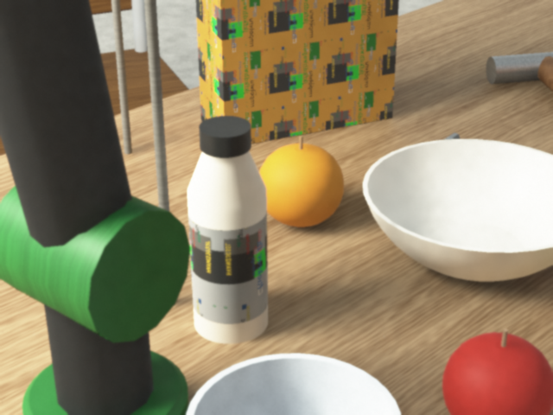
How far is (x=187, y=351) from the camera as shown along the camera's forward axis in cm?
63.1

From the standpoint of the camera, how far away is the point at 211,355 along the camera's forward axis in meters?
0.628

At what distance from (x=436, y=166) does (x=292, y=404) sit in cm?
34.3

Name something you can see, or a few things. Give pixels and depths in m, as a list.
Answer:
- bottle (228, 234): 0.599 m

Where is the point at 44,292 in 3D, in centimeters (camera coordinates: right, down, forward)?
(-10.9, 4.0, 48.3)

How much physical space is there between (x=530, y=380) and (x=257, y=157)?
38.7cm

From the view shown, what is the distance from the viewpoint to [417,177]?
2.520 ft

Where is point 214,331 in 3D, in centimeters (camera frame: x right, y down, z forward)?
(-3.8, 7.7, 63.6)

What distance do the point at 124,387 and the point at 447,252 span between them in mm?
234

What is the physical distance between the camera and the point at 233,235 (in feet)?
1.969

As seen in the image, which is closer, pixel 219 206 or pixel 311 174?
pixel 219 206

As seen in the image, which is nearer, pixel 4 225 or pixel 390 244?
pixel 4 225

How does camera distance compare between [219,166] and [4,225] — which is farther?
[219,166]

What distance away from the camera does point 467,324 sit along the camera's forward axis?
0.654 m

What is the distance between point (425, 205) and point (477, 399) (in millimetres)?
253

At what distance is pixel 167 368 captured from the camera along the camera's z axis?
0.561m

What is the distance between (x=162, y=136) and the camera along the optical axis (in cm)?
61.4

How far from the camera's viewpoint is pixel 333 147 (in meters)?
0.880
